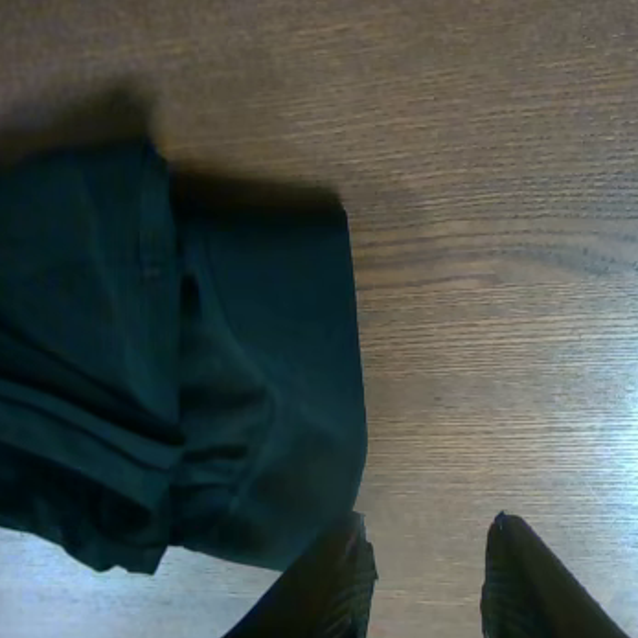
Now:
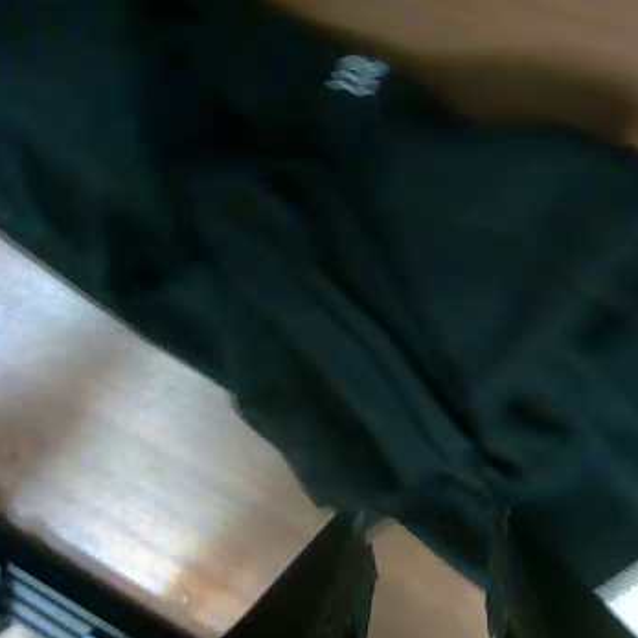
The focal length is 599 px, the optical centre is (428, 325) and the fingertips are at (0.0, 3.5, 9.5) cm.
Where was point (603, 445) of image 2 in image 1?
[280, 394]
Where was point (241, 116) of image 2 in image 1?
out of view
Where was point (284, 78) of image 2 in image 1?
out of view
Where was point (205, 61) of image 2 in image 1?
out of view
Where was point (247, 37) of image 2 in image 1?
out of view
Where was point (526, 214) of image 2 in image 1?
[70, 235]
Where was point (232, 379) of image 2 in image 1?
out of view
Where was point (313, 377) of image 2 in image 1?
[29, 459]
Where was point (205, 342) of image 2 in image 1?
out of view
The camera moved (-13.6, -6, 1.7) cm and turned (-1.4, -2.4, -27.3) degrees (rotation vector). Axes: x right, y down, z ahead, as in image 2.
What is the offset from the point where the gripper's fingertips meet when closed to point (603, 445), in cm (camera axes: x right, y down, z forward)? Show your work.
In image 1: (280, 394)
Lens distortion: small
Without the rotation = (280, 394) rotated by (1.4, 2.4, 27.3) degrees = (294, 310)
Disparity in x = 294 - 603 = -309 px
Pixels from centre = 294 - 428 = -134 px
Depth = (focal length · move right - pixels from centre · move ahead) / disparity = (599 · (-13.6) - (-134) · 1.7) / (-309) = (-8146.4 - (-227.8)) / (-309) = -7918.6 / (-309) = 25.6 cm
Right of the camera = (x - centre x) · depth / focal length = (603 - 428) · 25.6 / 599 = 7.5 cm
Down from the camera = (y - centre y) · depth / focal length = (445 - 325) · 25.6 / 599 = 5.1 cm
From the fingertips = (right, down, depth) - fingertips = (7.5, 5.1, 25.6) - (0.0, 3.5, 9.5) = (7.5, 1.6, 16.1) cm
Is that point where the fingertips would close? no
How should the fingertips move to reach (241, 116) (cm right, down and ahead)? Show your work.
In image 1: out of view, so can't triangulate
Estimated depth ≈ 26.3 cm
Right of the camera = (x - centre x) · depth / focal length = (241 - 428) · 26.3 / 599 = -8.2 cm
Down from the camera = (y - centre y) · depth / focal length = (116 - 325) · 26.3 / 599 = -9.2 cm
From the fingertips = (right, down, depth) - fingertips = (-8.2, -9.2, 26.3) - (0.0, 3.5, 9.5) = (-8.2, -12.7, 16.8) cm
Is that point where the fingertips would close? no
